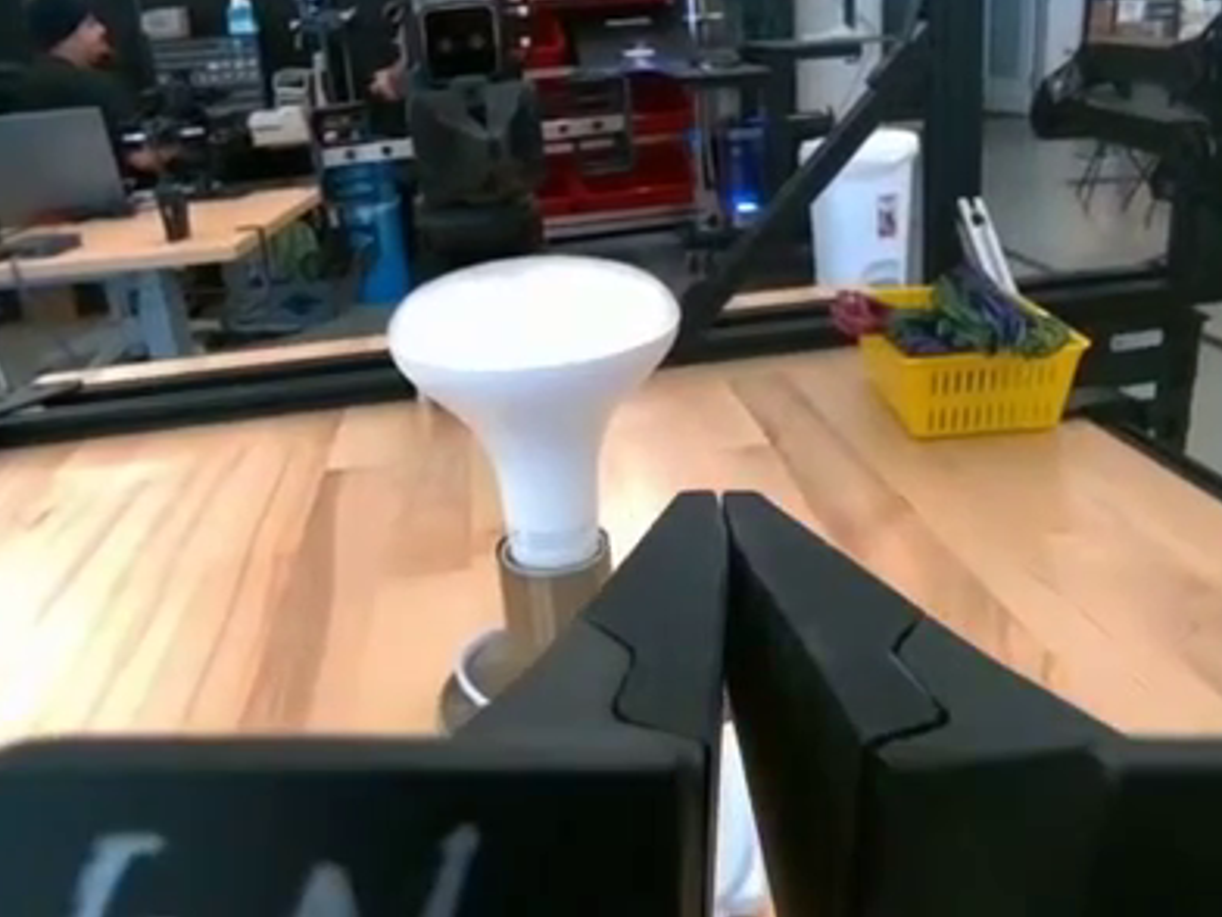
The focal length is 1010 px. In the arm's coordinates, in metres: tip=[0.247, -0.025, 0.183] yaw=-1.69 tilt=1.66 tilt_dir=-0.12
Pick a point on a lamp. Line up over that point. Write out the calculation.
Lamp: at (534, 394)
Where the gripper would land: below the image
Offset right in the image ≈ -0.043 m
Offset up in the image ≈ 0.182 m
Image right, in the arm's axes = (cos(yaw), sin(yaw)) = (cos(-1.69), sin(-1.69)) = (-0.119, -0.993)
Image up, in the arm's axes = (-sin(yaw), cos(yaw)) = (0.993, -0.119)
Move = offset right × image right + offset up × image up = -0.043 × (-0.119, -0.993) + 0.182 × (0.993, -0.119) = (0.186, 0.021) m
Target = tip + move = (0.247, -0.025) + (0.186, 0.021) = (0.433, -0.004) m
Length of the move = √(0.186² + 0.021²) = 0.187 m
Lined up to begin with (within 0.02 m)? 0.187 ≥ 0.02, so no
